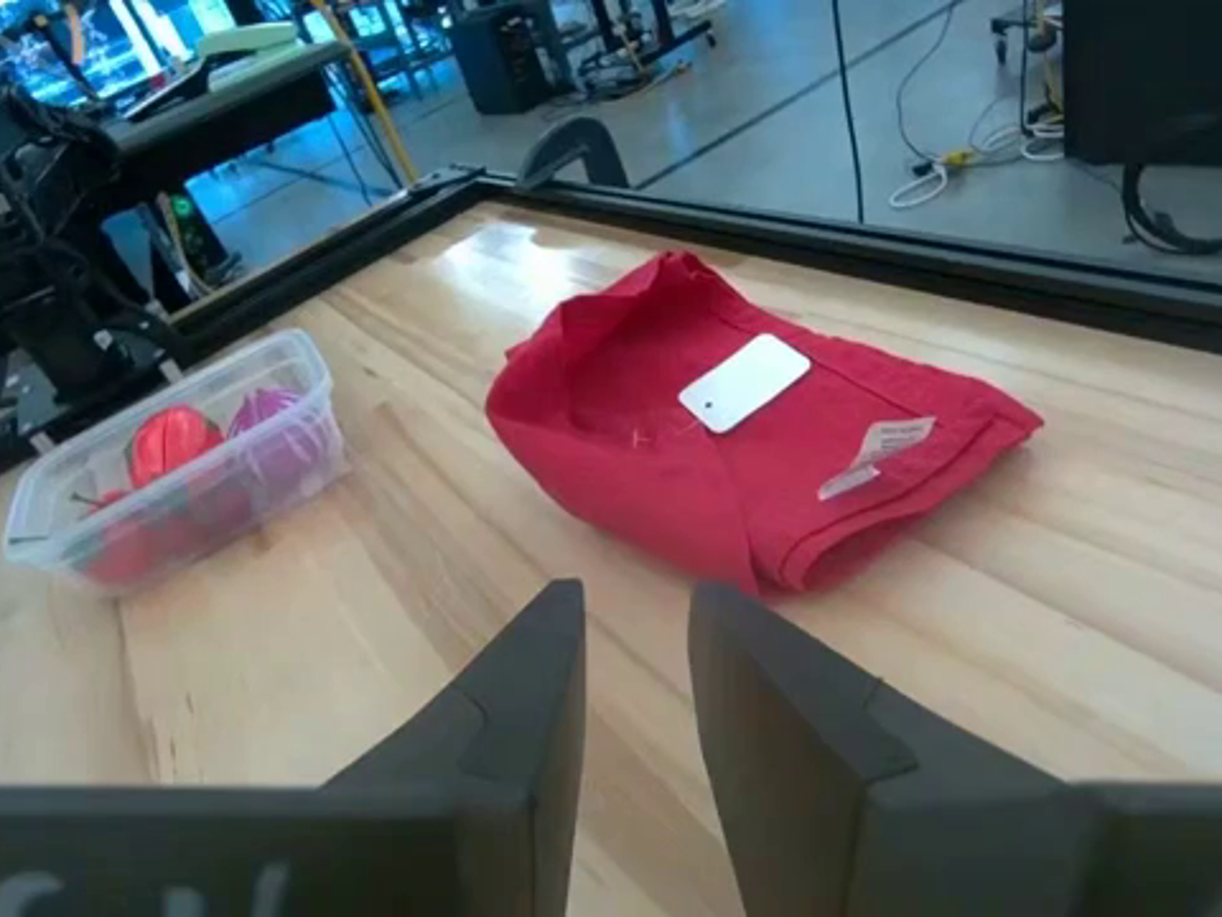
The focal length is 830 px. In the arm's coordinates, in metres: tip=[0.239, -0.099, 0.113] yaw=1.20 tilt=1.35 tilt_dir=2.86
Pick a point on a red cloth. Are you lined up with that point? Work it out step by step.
Red cloth: at (696, 492)
Spot straight below the gripper: below the picture
Gap right in the picture: about -0.002 m
Gap up in the picture: about 0.156 m
Picture right, in the arm's axes = (cos(yaw), sin(yaw)) = (cos(1.20), sin(1.20)) = (0.362, 0.932)
Picture up, in the arm's axes = (-sin(yaw), cos(yaw)) = (-0.932, 0.362)
Move = gap right * picture right + gap up * picture up = -0.002 * (0.362, 0.932) + 0.156 * (-0.932, 0.362) = (-0.146, 0.055) m
Goal = tip + move = (0.239, -0.099) + (-0.146, 0.055) = (0.093, -0.044) m
Length of the move = sqrt((-0.146)^2 + 0.055^2) = 0.156 m
Lined up (within 0.02 m)? 0.156 >= 0.02, so no
